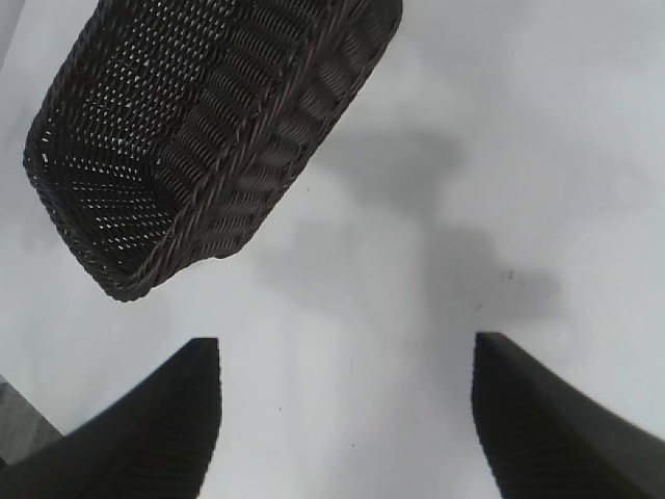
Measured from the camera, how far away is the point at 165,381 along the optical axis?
97 mm

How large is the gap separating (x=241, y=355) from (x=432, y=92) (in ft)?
0.727

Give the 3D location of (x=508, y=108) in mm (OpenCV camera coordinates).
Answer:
(103, -78, 321)

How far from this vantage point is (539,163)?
30.6 centimetres

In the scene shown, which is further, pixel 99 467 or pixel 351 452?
pixel 351 452

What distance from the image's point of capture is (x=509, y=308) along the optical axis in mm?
297

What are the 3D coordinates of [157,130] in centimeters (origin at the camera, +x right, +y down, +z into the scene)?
(-13.2, -7.9, 39.5)

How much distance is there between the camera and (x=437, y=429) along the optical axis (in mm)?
302

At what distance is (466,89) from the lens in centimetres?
33.7

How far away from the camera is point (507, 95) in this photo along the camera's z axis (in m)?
0.324

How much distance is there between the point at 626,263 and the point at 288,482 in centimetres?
23.7

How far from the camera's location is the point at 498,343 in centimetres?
11.0

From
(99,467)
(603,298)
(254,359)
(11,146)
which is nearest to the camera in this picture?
(99,467)

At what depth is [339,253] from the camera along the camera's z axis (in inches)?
14.01

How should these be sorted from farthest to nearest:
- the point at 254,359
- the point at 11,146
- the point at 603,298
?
the point at 11,146, the point at 254,359, the point at 603,298

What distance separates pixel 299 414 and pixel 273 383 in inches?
1.11

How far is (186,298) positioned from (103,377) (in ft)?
0.338

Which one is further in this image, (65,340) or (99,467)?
(65,340)

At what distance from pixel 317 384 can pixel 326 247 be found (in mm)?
89

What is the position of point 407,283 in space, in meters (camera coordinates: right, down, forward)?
(0.044, 0.028, 0.328)

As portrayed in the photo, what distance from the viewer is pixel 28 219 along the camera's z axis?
20.96 inches

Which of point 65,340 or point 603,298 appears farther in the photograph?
point 65,340

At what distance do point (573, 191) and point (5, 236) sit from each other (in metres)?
0.527
